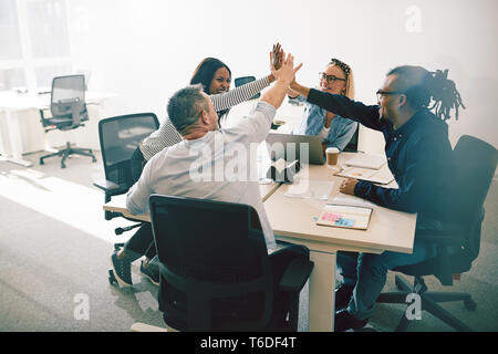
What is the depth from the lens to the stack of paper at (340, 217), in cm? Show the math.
Edges: (319, 213), (370, 219)
True span parallel to the image plane ≈ 22.4 cm
Span in pixels = √((370 - 319)² + (219 - 213)²) = 51 px
Focal length ≈ 450 px
Depth = focal length × true span / span in pixels = 450 × 22.4 / 51 = 197.6 cm
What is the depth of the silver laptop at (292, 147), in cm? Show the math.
Edges: (267, 146), (324, 151)
True span parallel to the image plane ≈ 34.4 cm
Span in pixels = √((324 - 267)² + (151 - 146)²) = 57 px
Depth = focal length × true span / span in pixels = 450 × 34.4 / 57 = 271.6 cm
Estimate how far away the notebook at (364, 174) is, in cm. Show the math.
Edges: (335, 175), (392, 175)
True span parallel to the image plane ≈ 32.8 cm
Span in pixels = 392 - 335 = 57 px
Depth = focal length × true span / span in pixels = 450 × 32.8 / 57 = 258.9 cm
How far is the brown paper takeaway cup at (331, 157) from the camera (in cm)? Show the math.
Edges: (332, 147), (332, 165)
True span parallel to the image plane ≈ 11.5 cm
Span in pixels = 165 - 147 = 18 px
Depth = focal length × true span / span in pixels = 450 × 11.5 / 18 = 287.5 cm
